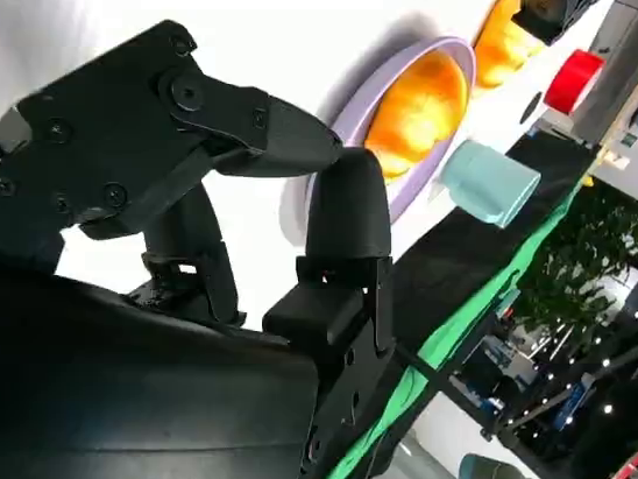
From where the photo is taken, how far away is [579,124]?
2.07 metres

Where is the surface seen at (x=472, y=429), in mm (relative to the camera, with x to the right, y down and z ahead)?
(567, 705, 1649)

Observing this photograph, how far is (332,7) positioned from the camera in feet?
0.79

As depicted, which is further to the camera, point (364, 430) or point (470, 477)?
point (470, 477)

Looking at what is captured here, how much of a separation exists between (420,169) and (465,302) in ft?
1.99

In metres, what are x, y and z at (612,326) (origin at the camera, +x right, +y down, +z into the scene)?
(3.000, 0.893, 4.535)

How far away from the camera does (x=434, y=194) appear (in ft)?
1.97

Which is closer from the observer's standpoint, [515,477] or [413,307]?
[413,307]

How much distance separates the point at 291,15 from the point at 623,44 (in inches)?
84.98

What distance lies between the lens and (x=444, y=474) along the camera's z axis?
61.84 inches

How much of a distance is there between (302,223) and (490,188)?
0.890 ft

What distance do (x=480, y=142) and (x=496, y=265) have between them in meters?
0.46

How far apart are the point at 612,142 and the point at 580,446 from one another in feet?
12.46

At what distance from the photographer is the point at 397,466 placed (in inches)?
63.45

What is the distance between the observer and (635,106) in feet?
6.35

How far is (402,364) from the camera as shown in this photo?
94.6cm

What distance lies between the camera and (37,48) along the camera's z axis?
150 millimetres

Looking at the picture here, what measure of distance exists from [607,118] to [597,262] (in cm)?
261.0

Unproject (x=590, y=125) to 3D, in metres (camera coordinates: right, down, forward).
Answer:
(1.230, -0.517, 2.045)

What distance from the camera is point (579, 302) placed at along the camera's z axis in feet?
14.03

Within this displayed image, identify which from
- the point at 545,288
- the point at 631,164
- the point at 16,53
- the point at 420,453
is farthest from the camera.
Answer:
the point at 545,288

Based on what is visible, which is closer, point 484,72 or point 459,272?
point 484,72

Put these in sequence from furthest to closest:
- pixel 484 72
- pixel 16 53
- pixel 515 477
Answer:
1. pixel 515 477
2. pixel 484 72
3. pixel 16 53
